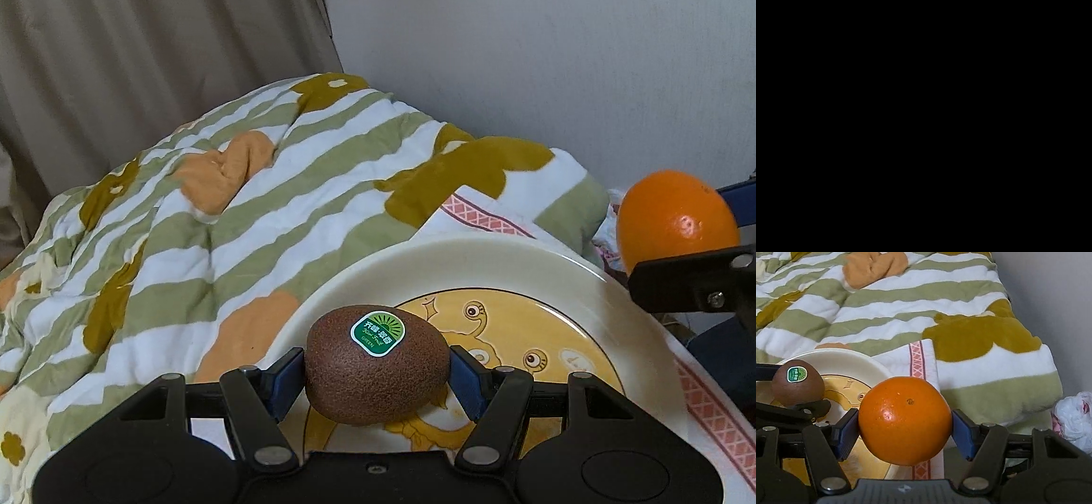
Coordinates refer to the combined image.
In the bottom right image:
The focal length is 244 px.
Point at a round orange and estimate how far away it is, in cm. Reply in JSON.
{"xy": [904, 419], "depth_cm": 11.7}
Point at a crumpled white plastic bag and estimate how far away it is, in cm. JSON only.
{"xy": [1077, 418], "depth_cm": 46.2}
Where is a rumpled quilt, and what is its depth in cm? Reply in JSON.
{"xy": [868, 312], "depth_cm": 65.6}
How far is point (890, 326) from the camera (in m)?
0.53
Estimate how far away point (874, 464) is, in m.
0.21
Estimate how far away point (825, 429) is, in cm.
10.3
